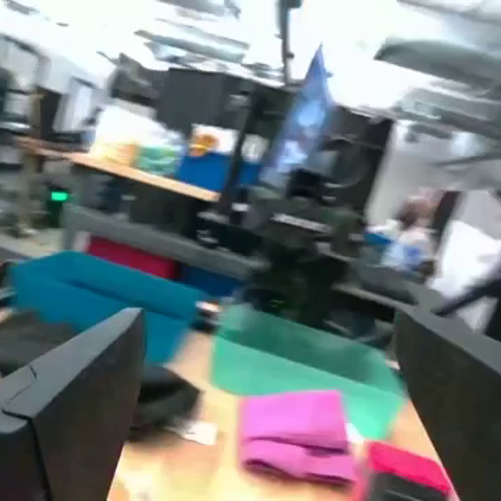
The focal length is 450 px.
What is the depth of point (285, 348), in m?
0.736
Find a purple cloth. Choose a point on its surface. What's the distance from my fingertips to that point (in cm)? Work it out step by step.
Where the fingertips would meet: pixel (264, 333), depth ≈ 11.0 cm
Purple cloth: pixel (294, 439), depth ≈ 45.9 cm
Ahead = object depth - fingertip depth = 45.9 - 11.0 = 34.9 cm
Right of the fingertips ≈ 6.4 cm
Down from the fingertips ≈ 16.9 cm
Total distance = √(ahead² + right² + down²) = √(34.9² + 6.4² + 16.9²) = 39.3 cm
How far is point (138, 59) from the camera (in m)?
5.268
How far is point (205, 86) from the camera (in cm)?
278.5
